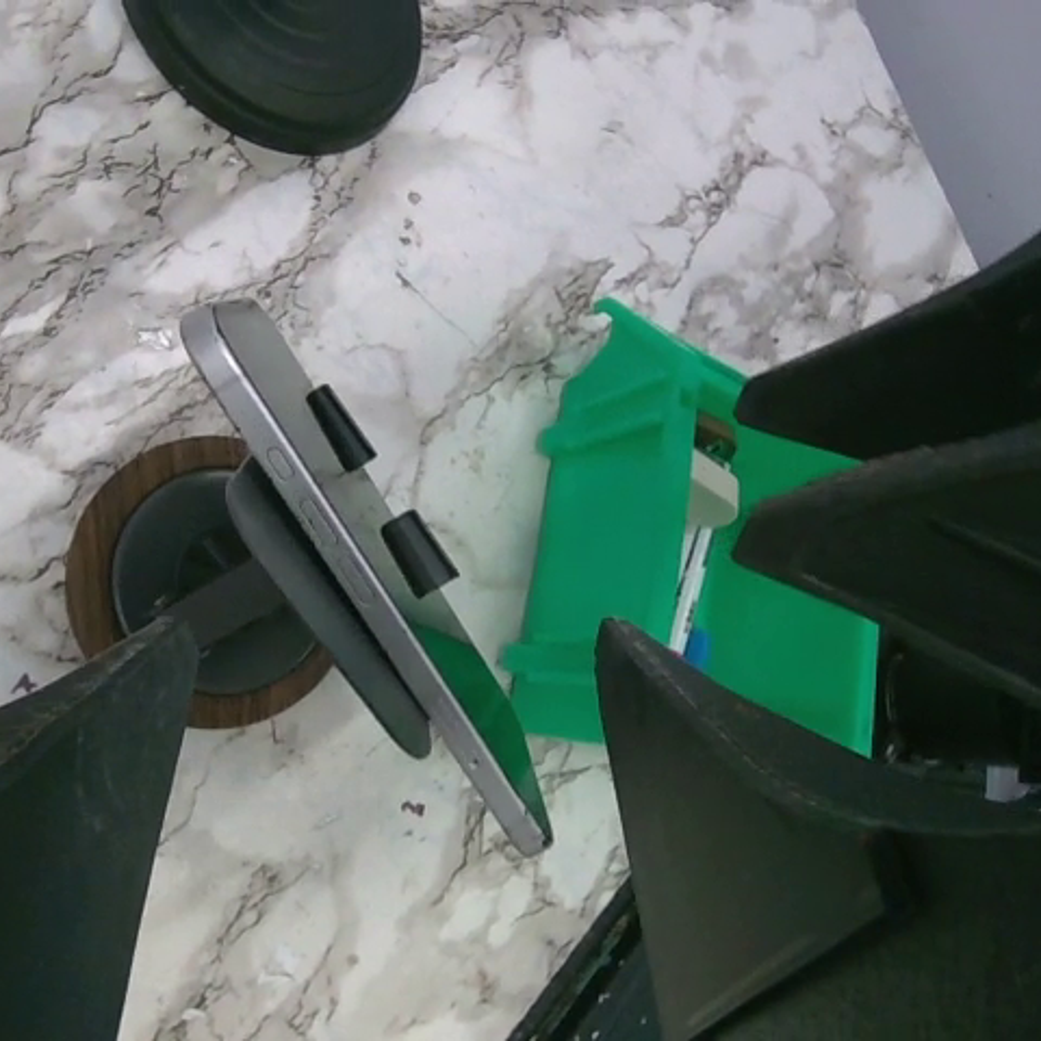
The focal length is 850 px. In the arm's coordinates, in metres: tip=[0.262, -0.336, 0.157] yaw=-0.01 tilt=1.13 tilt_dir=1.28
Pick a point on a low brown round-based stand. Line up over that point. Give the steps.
Low brown round-based stand: at (90, 590)
Going straight down, the gripper lands at: (322, 645)
Offset right in the picture ≈ -0.030 m
Offset up in the picture ≈ 0.019 m
Picture right, in the arm's axes = (cos(yaw), sin(yaw)) = (cos(-0.01), sin(-0.01)) = (1.000, -0.010)
Picture up, in the arm's axes = (-sin(yaw), cos(yaw)) = (0.010, 1.000)
Move = offset right × picture right + offset up × picture up = -0.030 × (1.000, -0.010) + 0.019 × (0.010, 1.000) = (-0.030, 0.019) m
Goal = tip + move = (0.262, -0.336) + (-0.030, 0.019) = (0.232, -0.317) m
Length of the move = √((-0.030)² + 0.019²) = 0.036 m
Lined up to begin with (within 0.02 m)? 0.036 ≥ 0.02, so no
